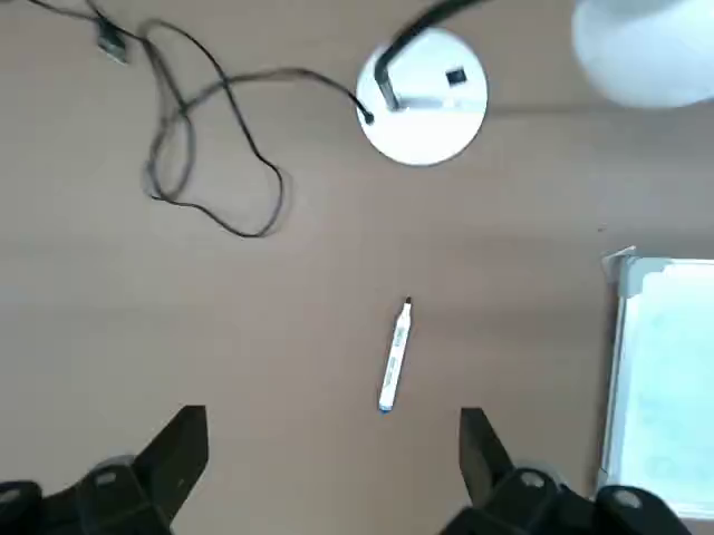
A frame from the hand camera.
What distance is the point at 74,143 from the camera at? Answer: 51.3 centimeters
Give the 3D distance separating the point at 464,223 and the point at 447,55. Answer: 18.3 centimeters
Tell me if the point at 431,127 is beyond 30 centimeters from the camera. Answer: yes
